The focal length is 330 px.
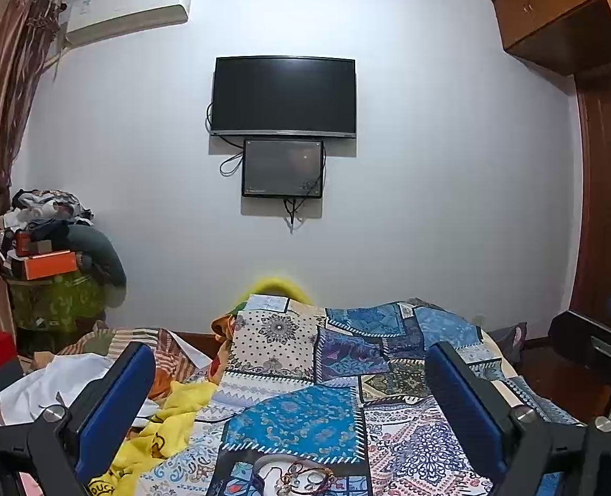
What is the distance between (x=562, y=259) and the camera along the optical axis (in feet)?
5.835

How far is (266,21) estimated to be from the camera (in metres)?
1.489

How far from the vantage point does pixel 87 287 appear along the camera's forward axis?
142.0 cm

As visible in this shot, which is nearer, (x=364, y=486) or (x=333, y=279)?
(x=364, y=486)

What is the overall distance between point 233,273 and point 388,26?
1.677 m

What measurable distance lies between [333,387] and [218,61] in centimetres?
158.9

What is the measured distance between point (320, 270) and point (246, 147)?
2.413 feet

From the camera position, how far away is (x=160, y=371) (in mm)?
950

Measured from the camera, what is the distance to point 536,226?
1.733m

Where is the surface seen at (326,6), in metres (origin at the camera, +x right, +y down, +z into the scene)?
(0.137, -1.387, 1.490)

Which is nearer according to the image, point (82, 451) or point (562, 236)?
point (82, 451)

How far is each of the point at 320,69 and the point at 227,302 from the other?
4.360ft

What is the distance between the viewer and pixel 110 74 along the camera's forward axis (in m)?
1.478

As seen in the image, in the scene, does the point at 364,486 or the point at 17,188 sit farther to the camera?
the point at 17,188

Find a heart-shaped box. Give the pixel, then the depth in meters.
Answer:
(292, 486), 0.328 meters

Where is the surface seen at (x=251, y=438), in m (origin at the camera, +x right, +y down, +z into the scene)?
(-0.079, 0.291, 0.432)

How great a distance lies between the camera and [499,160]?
5.453ft

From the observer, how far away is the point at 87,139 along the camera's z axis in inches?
60.00
